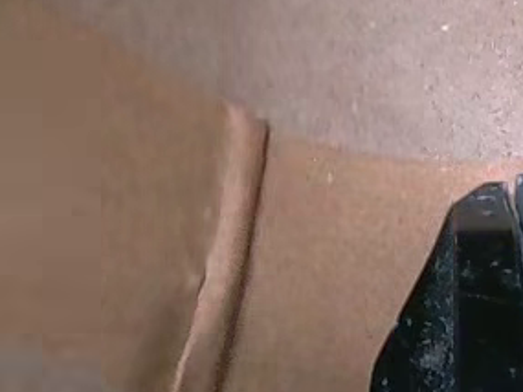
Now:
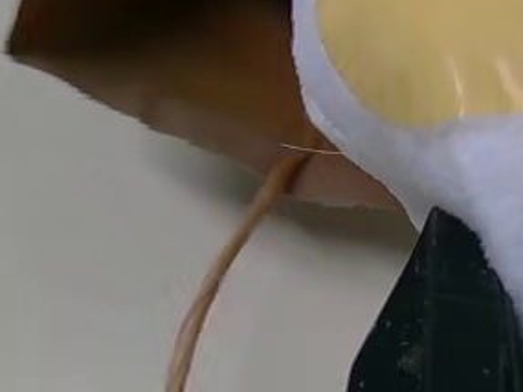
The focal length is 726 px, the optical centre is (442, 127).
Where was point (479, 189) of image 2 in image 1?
moved
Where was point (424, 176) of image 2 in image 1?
moved
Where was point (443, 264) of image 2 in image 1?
on the gripper
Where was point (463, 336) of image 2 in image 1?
on the gripper
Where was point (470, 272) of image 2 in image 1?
on the gripper
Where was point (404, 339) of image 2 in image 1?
on the gripper
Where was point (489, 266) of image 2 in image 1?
on the gripper
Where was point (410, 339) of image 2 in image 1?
on the gripper
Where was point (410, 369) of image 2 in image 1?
on the gripper
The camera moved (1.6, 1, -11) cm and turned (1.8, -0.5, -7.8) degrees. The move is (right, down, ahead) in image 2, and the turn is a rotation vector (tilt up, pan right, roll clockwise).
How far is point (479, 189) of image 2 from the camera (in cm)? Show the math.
Same point in image 1: it moved, so can't triangulate
Estimated depth ~ 7.8 cm
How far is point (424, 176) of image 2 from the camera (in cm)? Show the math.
Same point in image 1: it moved, so can't triangulate
Estimated depth ~ 8.5 cm
